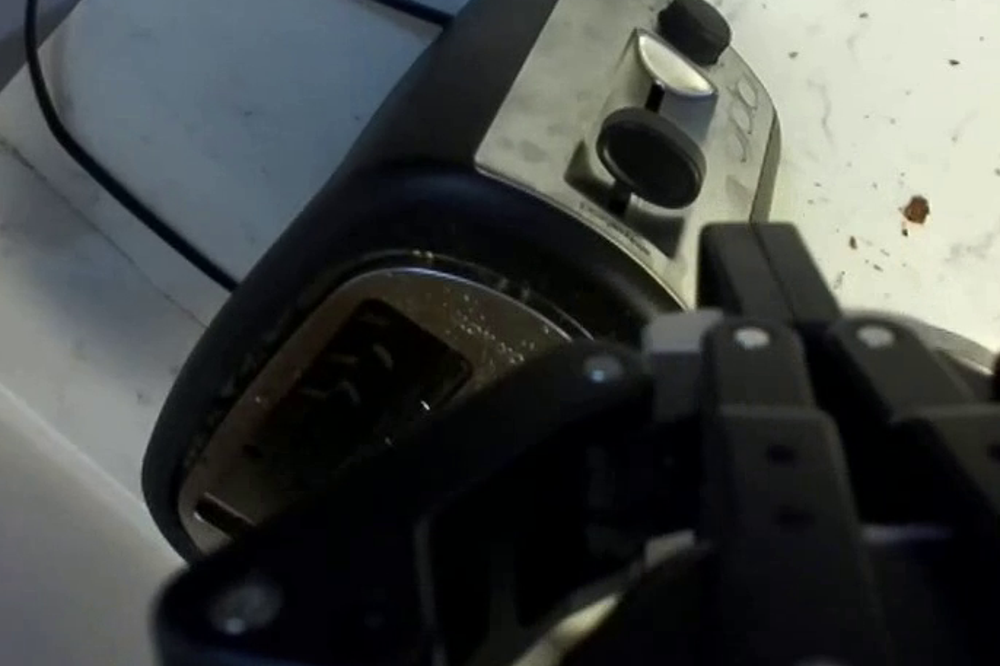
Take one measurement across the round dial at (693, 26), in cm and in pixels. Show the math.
Real size ≈ 2.7 cm
Edge pixels: (668, 4), (723, 52)
Apparent size = √((723 − 668)² + (52 − 4)²) = 73 px
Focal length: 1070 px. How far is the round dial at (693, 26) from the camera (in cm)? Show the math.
Distance from the camera = focal length × real size ÷ apparent size = 1070 × 2.7 ÷ 73 = 39.6 cm
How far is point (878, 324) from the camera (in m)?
0.13
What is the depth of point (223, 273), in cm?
58.6
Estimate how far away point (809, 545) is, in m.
0.08
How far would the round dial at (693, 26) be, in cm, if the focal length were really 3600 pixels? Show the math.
Distance from the camera = focal length × real size ÷ apparent size = 3600 × 2.7 ÷ 73 = 133.2 cm
